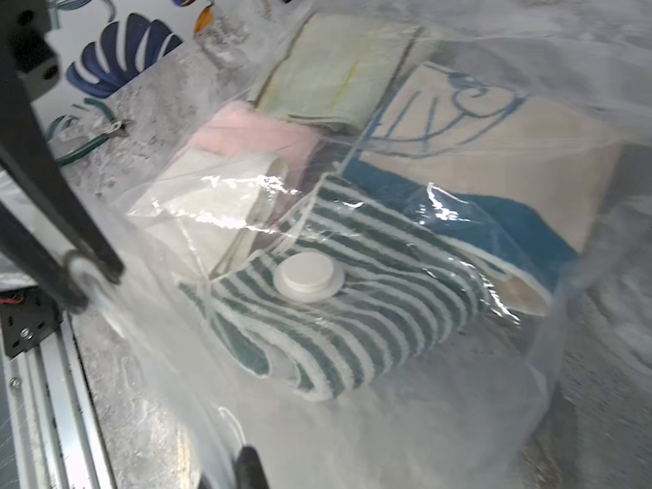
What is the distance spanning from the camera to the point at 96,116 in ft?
2.01

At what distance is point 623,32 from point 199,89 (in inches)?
19.83

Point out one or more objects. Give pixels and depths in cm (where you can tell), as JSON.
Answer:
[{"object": "pink towel", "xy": [257, 136], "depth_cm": 49.4}, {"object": "round white valve cap", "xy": [307, 277]}, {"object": "folded striped towel", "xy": [383, 313]}, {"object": "beige towel", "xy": [489, 136], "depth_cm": 44.8}]

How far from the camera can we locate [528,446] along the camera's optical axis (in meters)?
0.32

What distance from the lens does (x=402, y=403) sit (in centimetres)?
33.9

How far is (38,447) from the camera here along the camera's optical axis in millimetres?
348

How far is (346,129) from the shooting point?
1.594 ft

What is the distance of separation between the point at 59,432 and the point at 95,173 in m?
0.34

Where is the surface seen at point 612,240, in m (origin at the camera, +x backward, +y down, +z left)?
(-0.386, -0.003, -0.223)

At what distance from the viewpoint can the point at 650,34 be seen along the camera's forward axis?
1.617ft

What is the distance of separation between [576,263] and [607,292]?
0.03 m

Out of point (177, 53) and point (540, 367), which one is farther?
point (177, 53)

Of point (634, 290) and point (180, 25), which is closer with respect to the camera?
point (634, 290)

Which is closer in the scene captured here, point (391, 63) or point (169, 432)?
point (169, 432)

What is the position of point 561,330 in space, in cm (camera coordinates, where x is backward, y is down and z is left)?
(-35.5, 6.1, -17.2)

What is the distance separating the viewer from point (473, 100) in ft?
1.55

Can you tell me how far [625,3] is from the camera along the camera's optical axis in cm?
52.3

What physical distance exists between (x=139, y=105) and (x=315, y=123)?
30.7 cm
